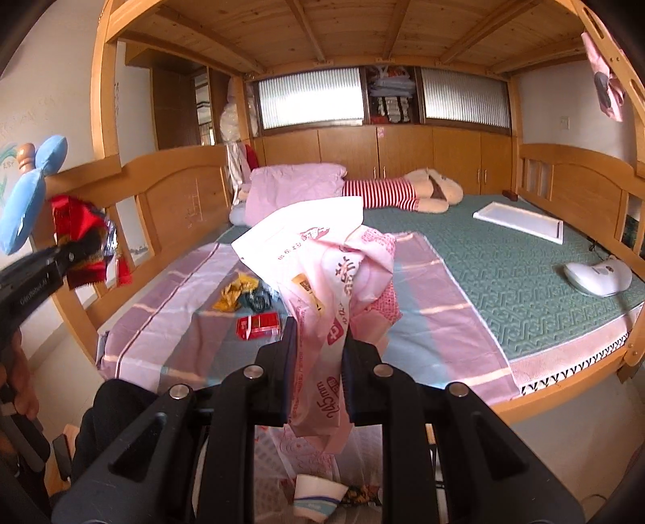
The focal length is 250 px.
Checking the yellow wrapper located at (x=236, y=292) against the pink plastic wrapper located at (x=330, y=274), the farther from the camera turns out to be the yellow wrapper.
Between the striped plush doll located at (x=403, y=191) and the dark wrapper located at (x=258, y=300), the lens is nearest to the dark wrapper.
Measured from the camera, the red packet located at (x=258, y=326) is 19.9 in away.
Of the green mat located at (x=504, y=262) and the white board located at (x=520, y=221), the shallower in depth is the green mat.
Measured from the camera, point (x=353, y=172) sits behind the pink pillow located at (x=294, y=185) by 14.1 in.
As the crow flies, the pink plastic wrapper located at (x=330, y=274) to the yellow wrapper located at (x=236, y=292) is 20.4 in.
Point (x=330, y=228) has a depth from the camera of 5.0 in.
